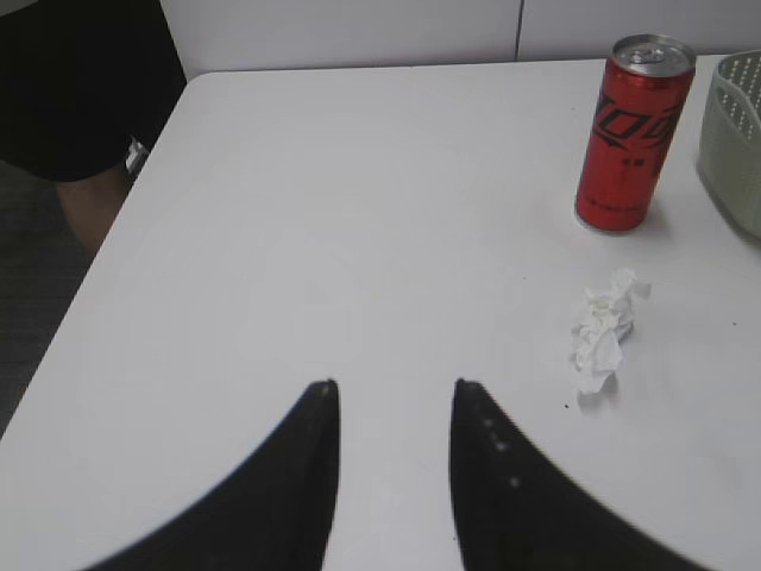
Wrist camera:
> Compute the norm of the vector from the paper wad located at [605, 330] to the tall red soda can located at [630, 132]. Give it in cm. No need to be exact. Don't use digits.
fourteen centimetres
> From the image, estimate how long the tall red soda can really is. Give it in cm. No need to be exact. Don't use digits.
fourteen centimetres
